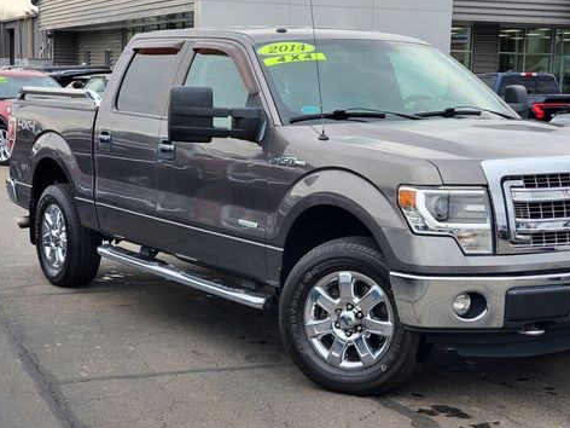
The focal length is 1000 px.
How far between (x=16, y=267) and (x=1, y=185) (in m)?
7.51

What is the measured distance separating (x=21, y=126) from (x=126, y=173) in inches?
80.1

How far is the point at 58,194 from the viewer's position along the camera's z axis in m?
8.10

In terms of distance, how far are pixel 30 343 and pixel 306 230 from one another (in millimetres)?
2030

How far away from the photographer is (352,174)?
5302 millimetres

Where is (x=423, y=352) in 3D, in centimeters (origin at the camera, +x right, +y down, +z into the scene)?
(74, 74, 529)

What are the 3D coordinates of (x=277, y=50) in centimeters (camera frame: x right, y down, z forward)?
(-5, -103, 633)

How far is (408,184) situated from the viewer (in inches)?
195

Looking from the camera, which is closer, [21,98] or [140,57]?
[140,57]

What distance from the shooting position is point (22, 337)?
6633 millimetres

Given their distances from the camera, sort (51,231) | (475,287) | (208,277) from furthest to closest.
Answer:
1. (51,231)
2. (208,277)
3. (475,287)

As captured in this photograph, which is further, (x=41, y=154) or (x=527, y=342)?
(x=41, y=154)

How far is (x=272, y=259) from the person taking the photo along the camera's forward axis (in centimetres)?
582

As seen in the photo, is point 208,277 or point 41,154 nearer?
point 208,277

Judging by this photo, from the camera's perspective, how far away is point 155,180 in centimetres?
683

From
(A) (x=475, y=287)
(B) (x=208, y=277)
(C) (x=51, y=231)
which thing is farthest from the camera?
(C) (x=51, y=231)

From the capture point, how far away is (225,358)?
244 inches

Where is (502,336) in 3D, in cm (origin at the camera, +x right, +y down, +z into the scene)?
(110, 62, 501)

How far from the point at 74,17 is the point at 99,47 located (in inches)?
115

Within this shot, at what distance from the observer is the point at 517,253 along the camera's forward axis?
193 inches

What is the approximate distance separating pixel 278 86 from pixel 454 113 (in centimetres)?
113

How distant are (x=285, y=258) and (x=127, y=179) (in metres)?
1.84

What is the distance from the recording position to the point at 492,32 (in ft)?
115
